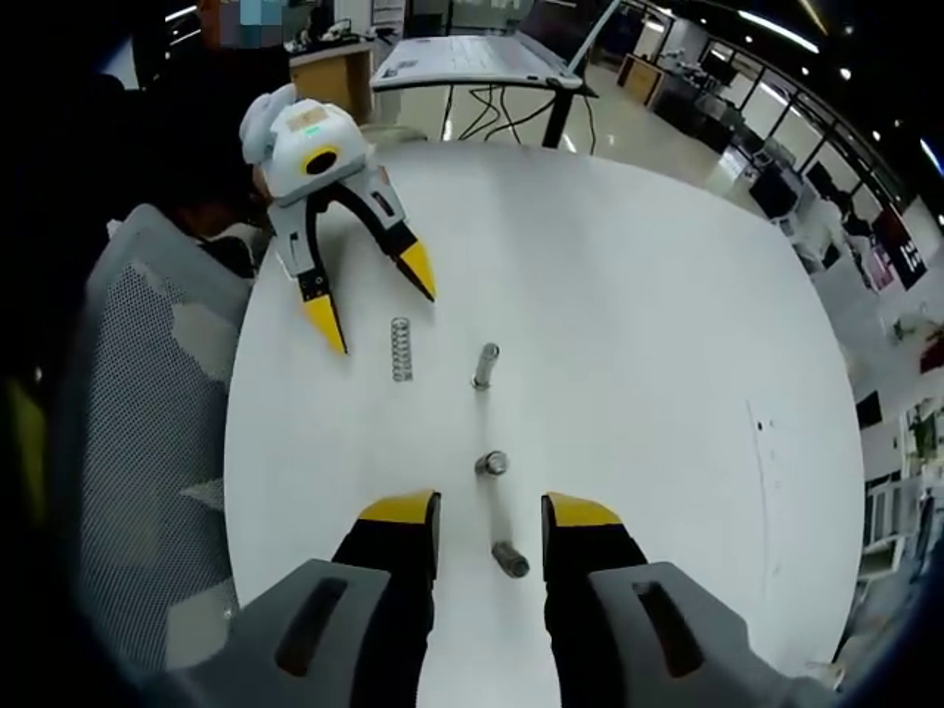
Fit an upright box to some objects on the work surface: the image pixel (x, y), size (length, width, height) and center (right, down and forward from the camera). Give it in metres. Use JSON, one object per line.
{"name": "metal bolt", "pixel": [512, 562], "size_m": [0.016, 0.014, 0.058], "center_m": [0.022, 0.134, 0.174]}
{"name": "metal bolt", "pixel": [490, 353], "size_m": [0.012, 0.012, 0.058], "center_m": [0.009, 0.012, 0.228]}

